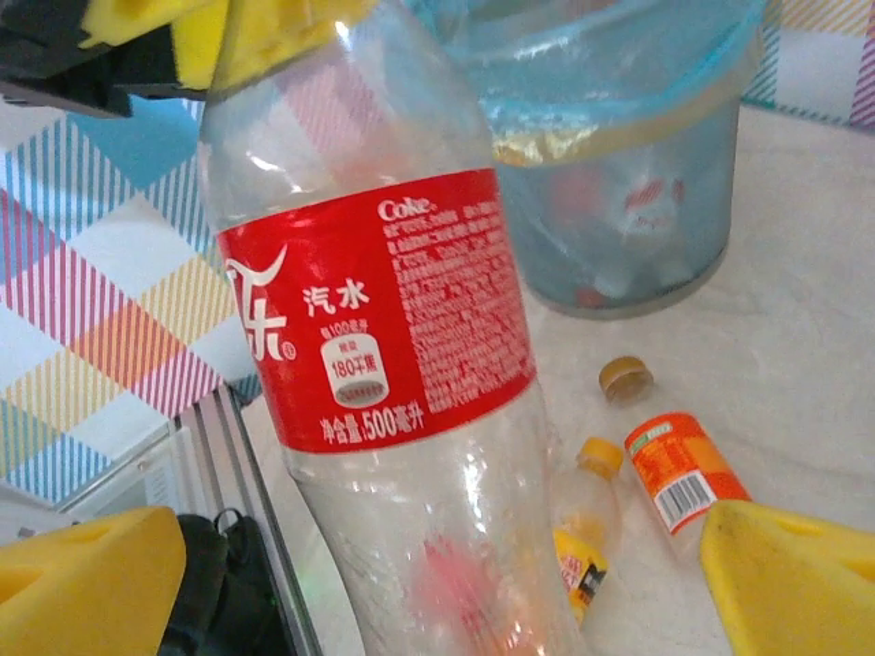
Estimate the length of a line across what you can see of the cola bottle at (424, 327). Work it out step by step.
Real size ≈ 5.4 cm
Endpoints: (254, 361), (524, 308)
Size in pixels = √((524 - 254)² + (361 - 308)²) = 275 px
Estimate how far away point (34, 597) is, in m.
0.06
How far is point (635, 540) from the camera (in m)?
0.39
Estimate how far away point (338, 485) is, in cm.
9.9
